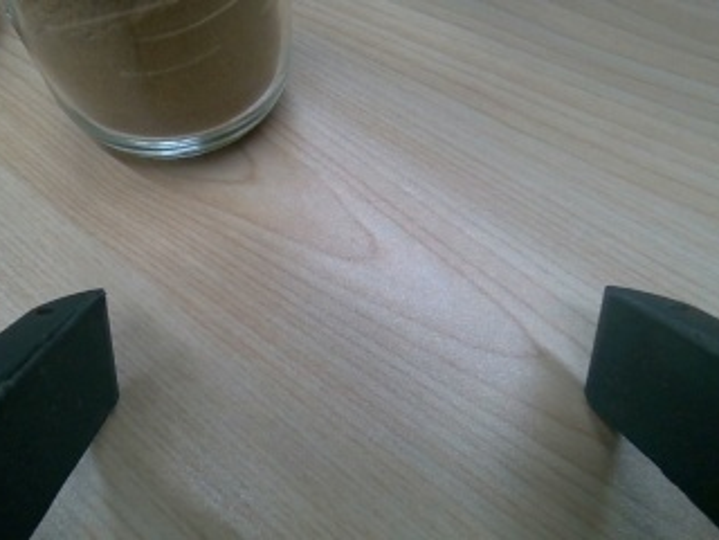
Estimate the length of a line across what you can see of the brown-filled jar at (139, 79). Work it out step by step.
Physical size ≈ 4.9 cm
Edges: (43, 79), (284, 79)
Apparent size = 284 - 43 = 241 px
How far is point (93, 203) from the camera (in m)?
0.105
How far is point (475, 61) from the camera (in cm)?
12.7
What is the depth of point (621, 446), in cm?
8.1
